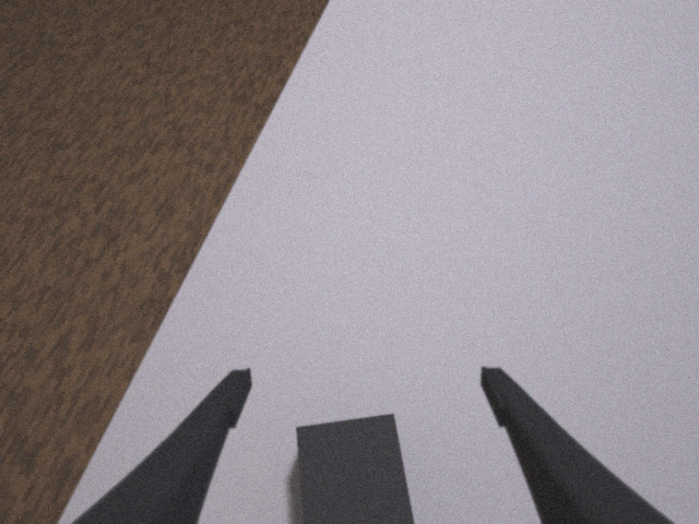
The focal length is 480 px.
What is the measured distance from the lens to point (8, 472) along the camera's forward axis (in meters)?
0.896

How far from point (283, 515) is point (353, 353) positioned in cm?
11.7

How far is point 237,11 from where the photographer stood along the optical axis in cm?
170.2

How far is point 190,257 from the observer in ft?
3.781

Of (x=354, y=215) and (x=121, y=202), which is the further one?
(x=121, y=202)

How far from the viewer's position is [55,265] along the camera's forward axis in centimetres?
113.5

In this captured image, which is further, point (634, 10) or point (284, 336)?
point (634, 10)

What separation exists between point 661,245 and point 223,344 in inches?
14.88

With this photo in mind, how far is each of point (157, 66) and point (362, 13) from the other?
118.0 centimetres

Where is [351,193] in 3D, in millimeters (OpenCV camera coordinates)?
(2, -63, 439)

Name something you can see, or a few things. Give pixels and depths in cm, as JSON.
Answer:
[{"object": "block", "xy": [353, 473], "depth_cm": 27.1}]

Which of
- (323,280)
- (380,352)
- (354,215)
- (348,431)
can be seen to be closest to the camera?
(348,431)

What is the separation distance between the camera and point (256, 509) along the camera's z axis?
0.990 ft

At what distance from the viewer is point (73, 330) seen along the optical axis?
1.048 metres

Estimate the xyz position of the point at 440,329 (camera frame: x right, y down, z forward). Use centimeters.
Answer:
(7.1, 5.2, 36.9)

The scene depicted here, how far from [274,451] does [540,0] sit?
62.4 centimetres

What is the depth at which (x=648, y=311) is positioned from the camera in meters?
0.379

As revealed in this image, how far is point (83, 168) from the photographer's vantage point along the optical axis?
1298mm
